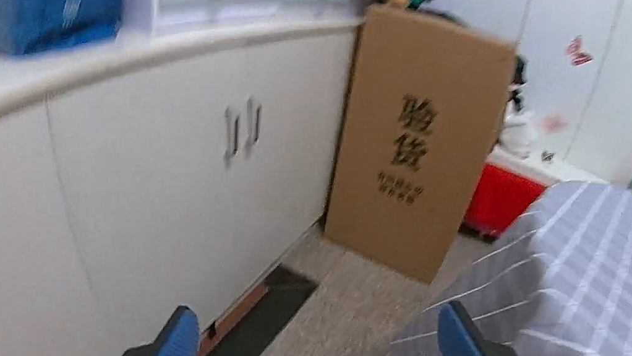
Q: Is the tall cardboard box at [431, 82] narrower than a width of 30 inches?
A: Yes
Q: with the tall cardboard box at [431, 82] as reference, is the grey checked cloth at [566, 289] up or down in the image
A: Down
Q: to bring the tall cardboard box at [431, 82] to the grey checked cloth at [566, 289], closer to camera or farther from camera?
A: Closer
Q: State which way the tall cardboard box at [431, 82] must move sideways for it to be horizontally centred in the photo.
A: Left
